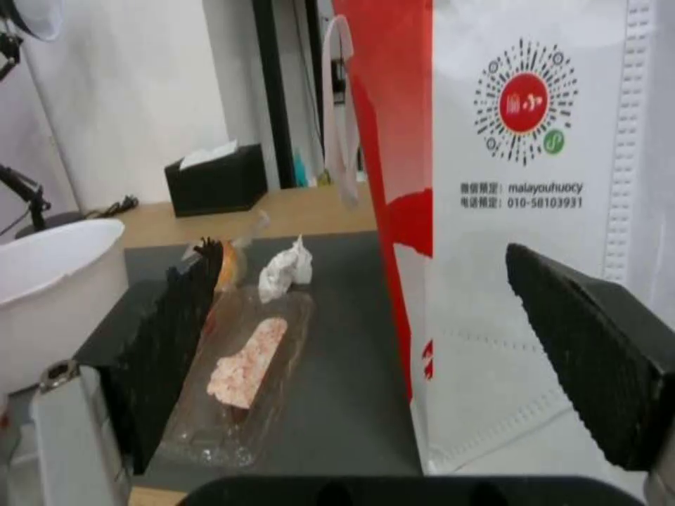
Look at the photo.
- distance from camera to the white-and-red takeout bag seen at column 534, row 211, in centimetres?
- 18.0 centimetres
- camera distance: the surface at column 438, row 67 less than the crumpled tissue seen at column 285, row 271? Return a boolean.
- True
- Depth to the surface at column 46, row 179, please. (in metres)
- 0.975 metres
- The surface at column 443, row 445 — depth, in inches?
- 9.2 inches
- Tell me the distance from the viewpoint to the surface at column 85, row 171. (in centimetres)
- 96.6 centimetres
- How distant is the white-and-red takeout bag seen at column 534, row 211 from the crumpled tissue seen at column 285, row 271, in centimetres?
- 35.7 centimetres
